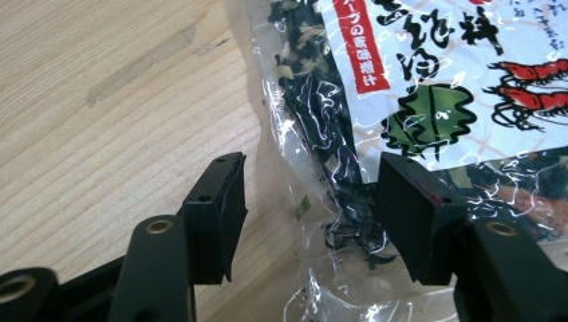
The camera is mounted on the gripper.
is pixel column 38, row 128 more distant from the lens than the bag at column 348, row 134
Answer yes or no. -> yes
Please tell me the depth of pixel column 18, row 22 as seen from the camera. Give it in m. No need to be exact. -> 0.15 metres
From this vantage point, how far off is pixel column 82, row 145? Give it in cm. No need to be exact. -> 13 centimetres
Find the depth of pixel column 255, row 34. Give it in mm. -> 118 millimetres
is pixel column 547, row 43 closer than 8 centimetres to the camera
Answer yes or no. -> no
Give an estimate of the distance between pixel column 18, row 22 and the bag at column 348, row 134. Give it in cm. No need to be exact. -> 18 centimetres
